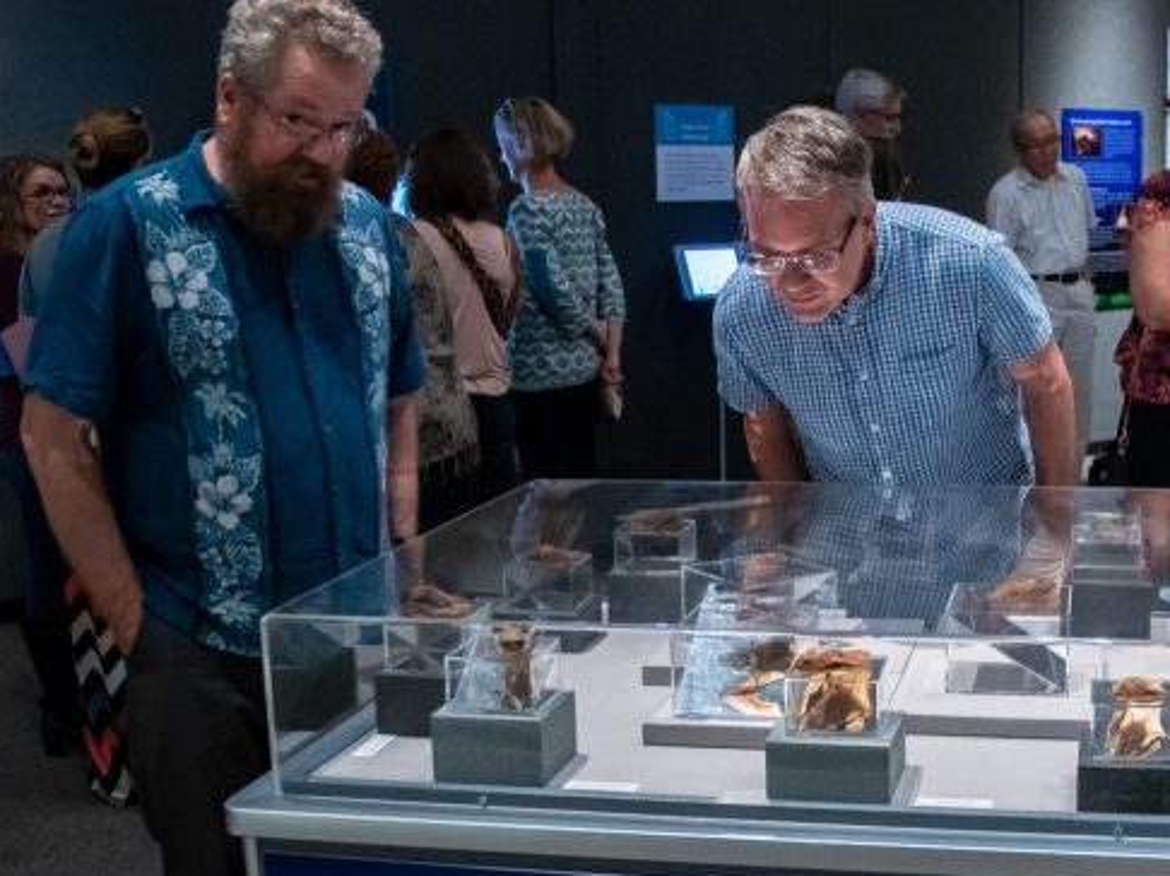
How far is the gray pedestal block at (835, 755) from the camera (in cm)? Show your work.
Edge pixels: (765, 760), (905, 760)
Real size ≈ 14.2 cm
Size in pixels = 905 - 765 = 140 px
Focal length ≈ 1880 px
Depth = focal length × real size / size in pixels = 1880 × 14.2 / 140 = 190.7 cm
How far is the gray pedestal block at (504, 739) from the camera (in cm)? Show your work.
Edge pixels: (431, 739), (578, 739)
Real size ≈ 15.5 cm
Size in pixels = 578 - 431 = 147 px
Depth = focal length × real size / size in pixels = 1880 × 15.5 / 147 = 198.2 cm
